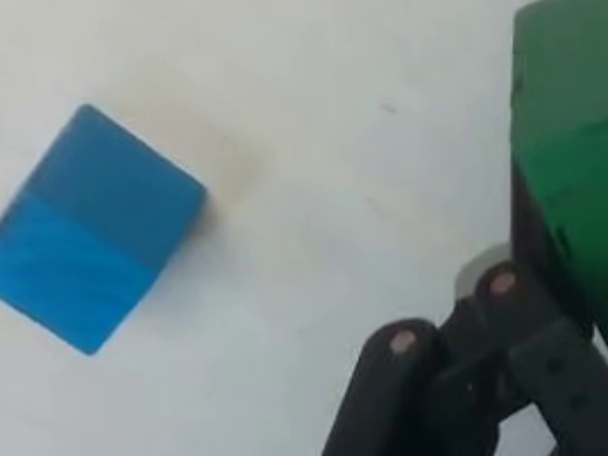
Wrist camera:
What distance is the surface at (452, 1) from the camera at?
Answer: Around 414 millimetres
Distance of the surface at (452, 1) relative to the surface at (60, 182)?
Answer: Around 135 millimetres
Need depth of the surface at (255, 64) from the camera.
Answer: Around 446 millimetres
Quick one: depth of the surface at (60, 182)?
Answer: Around 447 millimetres
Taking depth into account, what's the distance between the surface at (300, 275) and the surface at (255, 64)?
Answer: Around 84 millimetres
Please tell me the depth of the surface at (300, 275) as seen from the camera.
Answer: Around 494 millimetres
